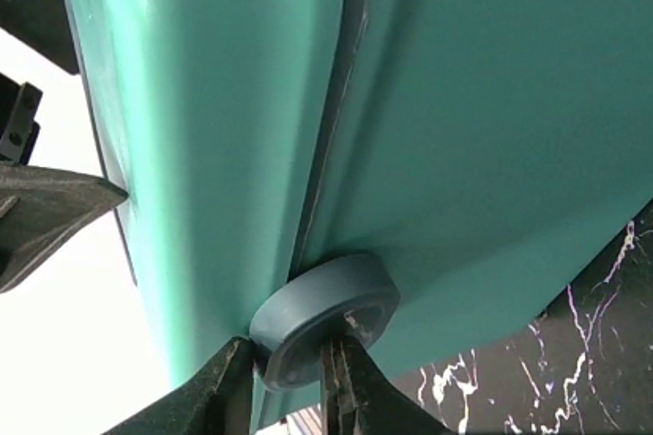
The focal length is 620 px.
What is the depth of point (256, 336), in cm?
14.1
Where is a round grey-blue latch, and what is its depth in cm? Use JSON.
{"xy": [343, 298], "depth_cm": 13.1}
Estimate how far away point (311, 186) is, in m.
0.11
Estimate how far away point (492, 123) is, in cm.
12.0
